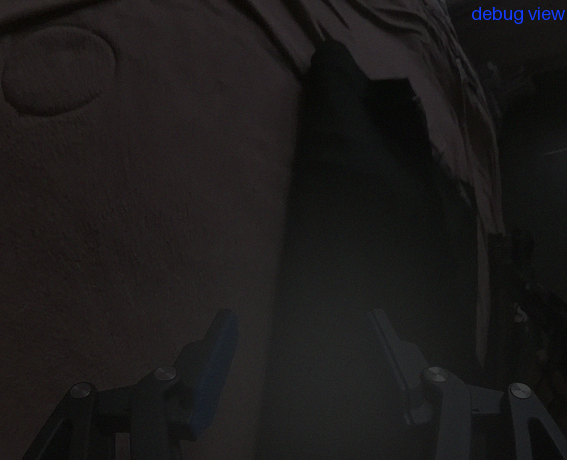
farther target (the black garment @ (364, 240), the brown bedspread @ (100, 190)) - the black garment
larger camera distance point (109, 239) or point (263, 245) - point (263, 245)
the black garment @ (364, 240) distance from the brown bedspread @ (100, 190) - 0.14m
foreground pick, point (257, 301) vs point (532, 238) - point (257, 301)
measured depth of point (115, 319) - 0.10m
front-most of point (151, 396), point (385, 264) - point (151, 396)
